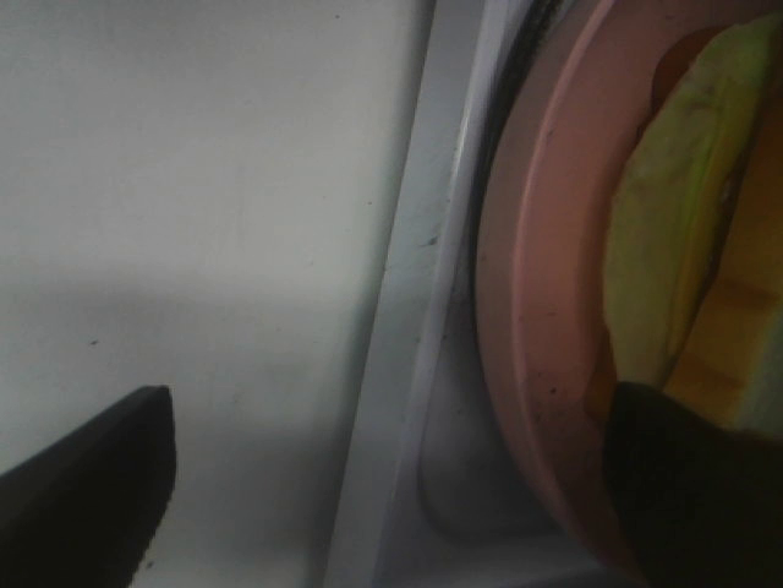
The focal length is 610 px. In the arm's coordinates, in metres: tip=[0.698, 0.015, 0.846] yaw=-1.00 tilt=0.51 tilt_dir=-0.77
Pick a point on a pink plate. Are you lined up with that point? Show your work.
Pink plate: pixel (580, 110)
Spot straight below the gripper: (245, 298)
Gap right in the picture ≈ 0.095 m
Gap up in the picture ≈ 0.061 m
Picture right, in the arm's axes = (cos(yaw), sin(yaw)) = (cos(-1.00), sin(-1.00)) = (0.540, -0.841)
Picture up, in the arm's axes = (-sin(yaw), cos(yaw)) = (0.841, 0.540)
Move = gap right * picture right + gap up * picture up = 0.095 * (0.540, -0.841) + 0.061 * (0.841, 0.540) = (0.103, -0.047) m
Goal = tip + move = (0.698, 0.015) + (0.103, -0.047) = (0.801, -0.032) m
Length of the move = sqrt(0.103^2 + (-0.047)^2) = 0.113 m
Lined up (within 0.02 m)? 0.113 >= 0.02, so no
